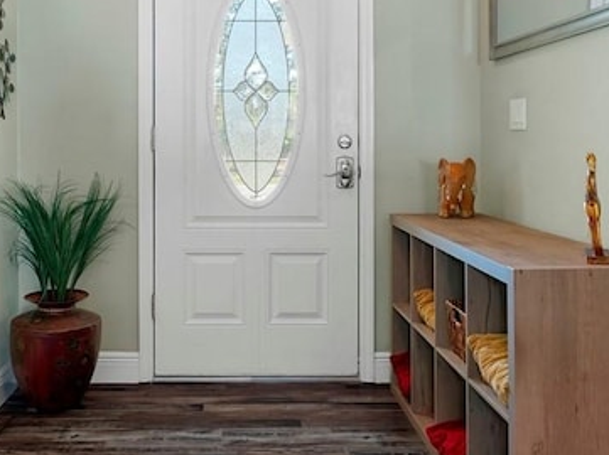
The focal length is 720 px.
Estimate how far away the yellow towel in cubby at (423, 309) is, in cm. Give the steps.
Opposite edges: (426, 287), (429, 328)
Actual size ≈ 15.8 cm
Size in the image = √((429 − 426)² + (328 − 287)²) = 41 px
Depth = focal length × actual size / size in the image = 720 × 15.8 / 41 = 277.5 cm
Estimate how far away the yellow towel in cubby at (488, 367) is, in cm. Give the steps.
Opposite edges: (501, 333), (505, 404)
Actual size ≈ 19.9 cm
Size in the image = √((505 − 501)² + (404 − 333)²) = 71 px
Depth = focal length × actual size / size in the image = 720 × 19.9 / 71 = 201.8 cm
